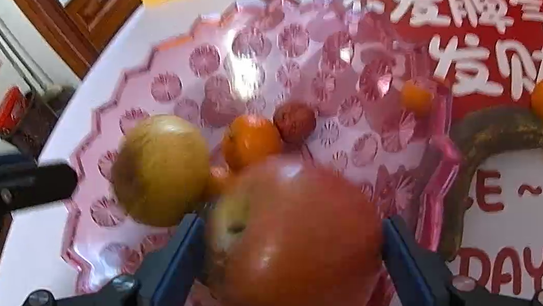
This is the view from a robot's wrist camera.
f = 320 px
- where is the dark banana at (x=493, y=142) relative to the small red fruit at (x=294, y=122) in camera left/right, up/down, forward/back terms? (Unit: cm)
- right 13.2 centimeters / down 1.4 centimeters / back 4.9 centimeters
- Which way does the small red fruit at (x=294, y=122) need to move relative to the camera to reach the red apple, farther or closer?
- closer
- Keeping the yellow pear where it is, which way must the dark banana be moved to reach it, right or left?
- left
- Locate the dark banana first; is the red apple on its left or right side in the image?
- left
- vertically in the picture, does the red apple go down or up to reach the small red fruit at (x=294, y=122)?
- up
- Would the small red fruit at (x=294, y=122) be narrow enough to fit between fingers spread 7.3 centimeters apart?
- yes
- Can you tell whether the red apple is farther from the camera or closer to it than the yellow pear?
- closer
